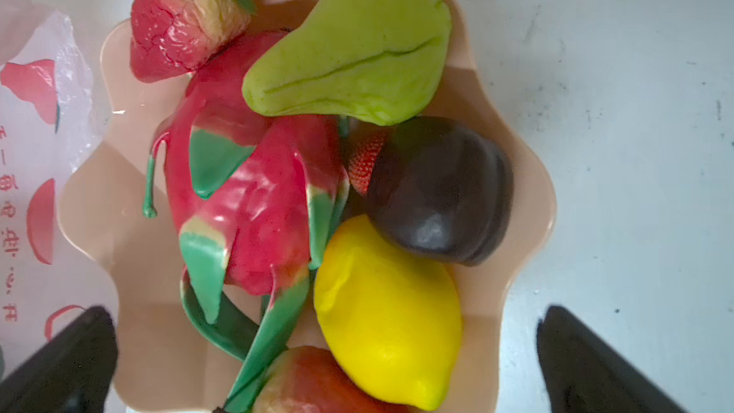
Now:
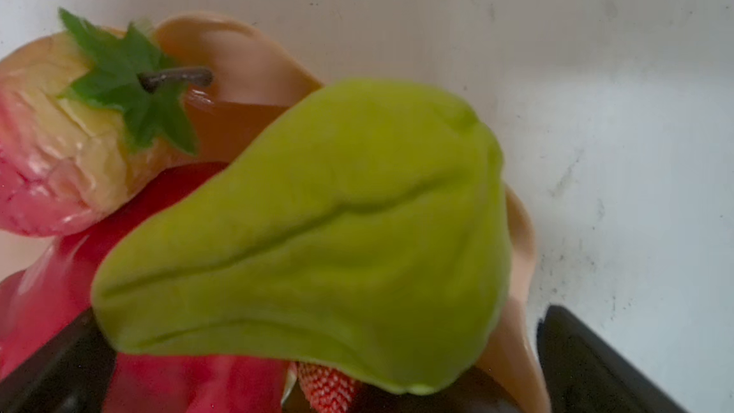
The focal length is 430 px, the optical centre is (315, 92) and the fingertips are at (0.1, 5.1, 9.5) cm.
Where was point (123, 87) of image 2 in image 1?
out of view
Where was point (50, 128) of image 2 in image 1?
out of view
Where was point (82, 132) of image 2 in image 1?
out of view
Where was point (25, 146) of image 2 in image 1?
out of view
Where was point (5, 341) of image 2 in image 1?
[169, 128]
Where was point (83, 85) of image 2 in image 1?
out of view
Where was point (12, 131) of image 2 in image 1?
out of view
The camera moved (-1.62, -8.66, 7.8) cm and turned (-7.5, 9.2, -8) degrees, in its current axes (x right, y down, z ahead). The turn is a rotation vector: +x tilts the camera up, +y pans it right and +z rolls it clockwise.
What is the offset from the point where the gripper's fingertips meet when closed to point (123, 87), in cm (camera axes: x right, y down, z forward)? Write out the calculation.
In image 1: out of view, so can't triangulate
Estimated depth ≈ 11.4 cm
Right of the camera = (x − centre x) × depth / focal length = (123 − 315) × 11.4 / 430 = -5.1 cm
Down from the camera = (y − centre y) × depth / focal length = (87 − 92) × 11.4 / 430 = -0.1 cm
From the fingertips = (right, down, depth) − fingertips = (-5.1, -0.1, 11.4) − (0.1, 5.1, 9.5) = (-5.2, -5.2, 1.9) cm
Between the fingers? no
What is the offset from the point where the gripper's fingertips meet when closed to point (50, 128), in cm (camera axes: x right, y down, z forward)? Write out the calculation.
In image 1: out of view, so can't triangulate
Estimated depth ≈ 10.5 cm
Right of the camera = (x − centre x) × depth / focal length = (50 − 315) × 10.5 / 430 = -6.5 cm
Down from the camera = (y − centre y) × depth / focal length = (128 − 92) × 10.5 / 430 = 0.9 cm
From the fingertips = (right, down, depth) − fingertips = (-6.5, 0.9, 10.5) − (0.1, 5.1, 9.5) = (-6.6, -4.2, 1.0) cm
Between the fingers? no
